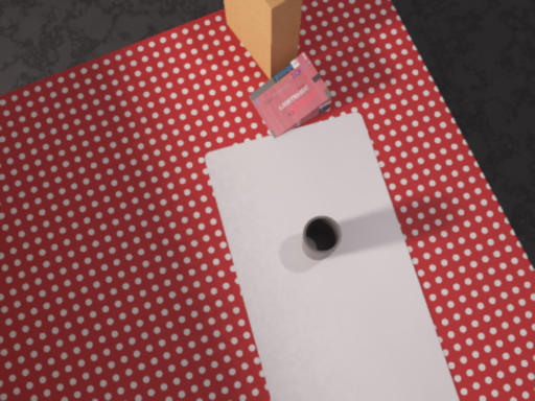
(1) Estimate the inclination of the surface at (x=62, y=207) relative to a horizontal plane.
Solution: approximately 0 degrees
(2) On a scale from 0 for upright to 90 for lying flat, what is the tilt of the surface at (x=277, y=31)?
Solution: approximately 0 degrees
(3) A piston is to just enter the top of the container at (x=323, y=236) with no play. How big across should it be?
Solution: approximately 4.6 centimeters
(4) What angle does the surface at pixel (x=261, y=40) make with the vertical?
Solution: approximately 0 degrees
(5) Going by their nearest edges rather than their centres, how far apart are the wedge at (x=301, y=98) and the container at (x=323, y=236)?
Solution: approximately 15.5 centimeters
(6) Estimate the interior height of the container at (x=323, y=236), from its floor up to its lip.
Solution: approximately 7.7 centimeters
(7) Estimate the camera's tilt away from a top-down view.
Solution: approximately 14 degrees
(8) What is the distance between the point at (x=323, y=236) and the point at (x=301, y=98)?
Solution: approximately 21.3 centimeters
